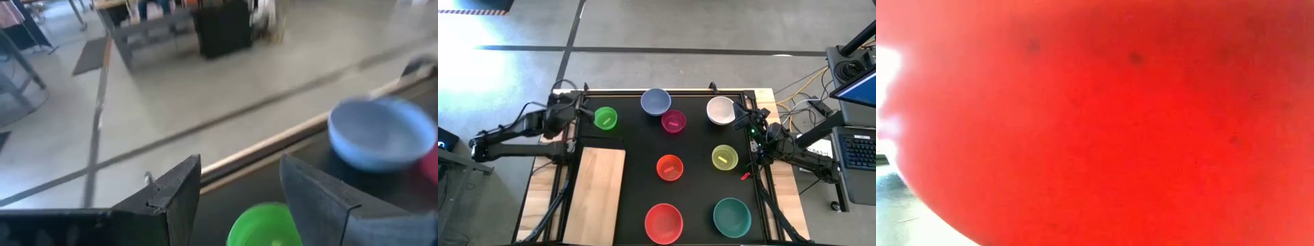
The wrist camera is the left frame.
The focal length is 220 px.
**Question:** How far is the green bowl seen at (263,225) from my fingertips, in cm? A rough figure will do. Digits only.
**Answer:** 26

